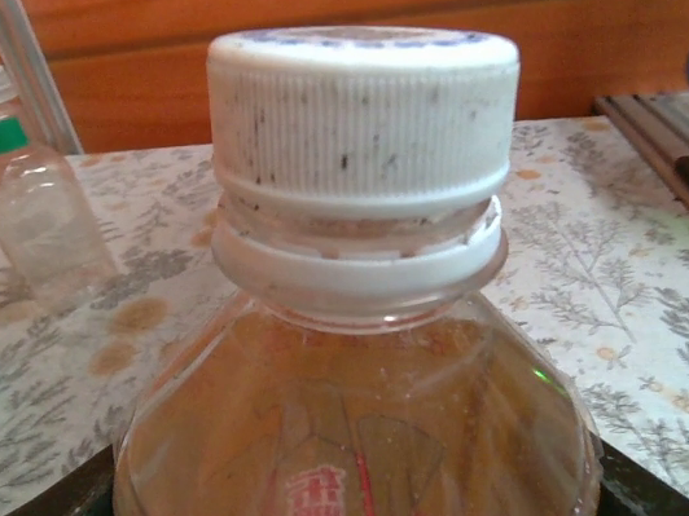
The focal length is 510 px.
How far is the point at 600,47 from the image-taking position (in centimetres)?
57.2

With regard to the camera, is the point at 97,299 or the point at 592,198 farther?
the point at 592,198

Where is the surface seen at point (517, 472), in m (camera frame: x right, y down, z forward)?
(0.022, 0.027, 0.062)

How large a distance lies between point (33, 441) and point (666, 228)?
41.6cm

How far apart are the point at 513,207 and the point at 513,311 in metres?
0.14

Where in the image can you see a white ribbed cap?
(363, 118)

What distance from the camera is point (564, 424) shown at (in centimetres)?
6.9

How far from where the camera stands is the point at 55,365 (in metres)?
0.31

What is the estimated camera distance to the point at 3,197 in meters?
0.32

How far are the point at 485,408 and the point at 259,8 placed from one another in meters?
0.63

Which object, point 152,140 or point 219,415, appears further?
point 152,140

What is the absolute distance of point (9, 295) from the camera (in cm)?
39.4

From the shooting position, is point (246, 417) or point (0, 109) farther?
point (0, 109)

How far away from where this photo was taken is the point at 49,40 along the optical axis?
0.67 meters

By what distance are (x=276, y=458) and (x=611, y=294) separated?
29.3 centimetres

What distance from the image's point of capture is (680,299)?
28.8 centimetres

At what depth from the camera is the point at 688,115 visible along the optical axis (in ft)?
1.70

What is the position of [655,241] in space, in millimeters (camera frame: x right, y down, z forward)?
(212, -11, 340)

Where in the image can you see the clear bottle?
(22, 195)
